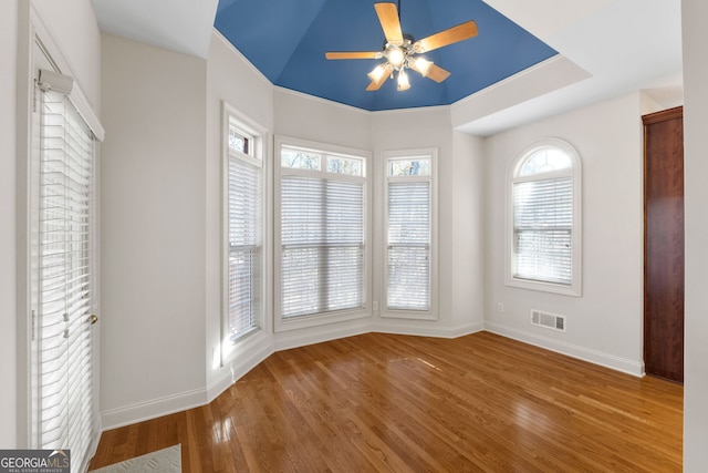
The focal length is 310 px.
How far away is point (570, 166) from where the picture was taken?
11.9 feet

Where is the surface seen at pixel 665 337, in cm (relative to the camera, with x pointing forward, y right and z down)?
(301, 300, 97)

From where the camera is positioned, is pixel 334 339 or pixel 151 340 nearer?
pixel 151 340

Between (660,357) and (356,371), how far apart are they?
295cm

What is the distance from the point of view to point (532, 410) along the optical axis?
8.11 feet

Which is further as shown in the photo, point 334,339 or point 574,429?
point 334,339

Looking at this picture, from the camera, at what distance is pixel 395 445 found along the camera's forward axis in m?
2.06

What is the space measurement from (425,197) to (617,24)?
2455 mm

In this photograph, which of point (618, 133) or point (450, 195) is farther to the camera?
point (450, 195)

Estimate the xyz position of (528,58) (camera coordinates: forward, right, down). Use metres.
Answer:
(3.16, 1.76, -1.80)

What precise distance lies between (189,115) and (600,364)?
15.3 ft

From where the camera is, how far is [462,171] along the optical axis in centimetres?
427

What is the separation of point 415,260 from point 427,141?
1.63 metres

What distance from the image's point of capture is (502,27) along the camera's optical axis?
302 centimetres

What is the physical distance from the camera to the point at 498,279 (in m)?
4.36

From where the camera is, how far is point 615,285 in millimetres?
3271

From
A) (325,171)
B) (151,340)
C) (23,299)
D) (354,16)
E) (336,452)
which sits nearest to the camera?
(23,299)

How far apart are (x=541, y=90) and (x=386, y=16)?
6.57 ft

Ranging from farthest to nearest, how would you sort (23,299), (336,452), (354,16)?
(354,16)
(336,452)
(23,299)

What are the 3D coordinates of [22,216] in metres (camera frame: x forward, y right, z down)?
(1.10, -1.17, -0.07)

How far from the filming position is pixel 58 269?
1.45 m

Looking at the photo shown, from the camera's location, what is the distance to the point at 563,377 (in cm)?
306

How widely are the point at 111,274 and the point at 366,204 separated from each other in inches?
114
